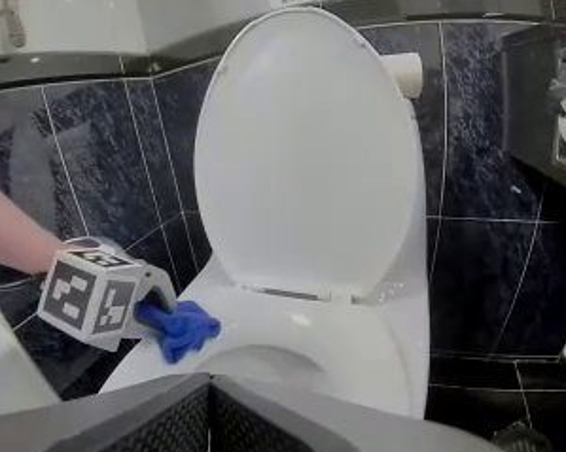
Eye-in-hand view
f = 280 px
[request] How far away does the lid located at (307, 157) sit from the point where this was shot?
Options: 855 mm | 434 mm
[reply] 434 mm
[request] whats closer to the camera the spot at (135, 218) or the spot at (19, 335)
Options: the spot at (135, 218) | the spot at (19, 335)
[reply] the spot at (19, 335)
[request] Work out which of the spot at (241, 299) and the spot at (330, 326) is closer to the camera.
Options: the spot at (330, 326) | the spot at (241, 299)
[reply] the spot at (330, 326)
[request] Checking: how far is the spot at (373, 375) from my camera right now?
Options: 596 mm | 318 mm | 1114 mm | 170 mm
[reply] 318 mm
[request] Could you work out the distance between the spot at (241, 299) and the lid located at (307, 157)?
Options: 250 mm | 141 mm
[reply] 250 mm
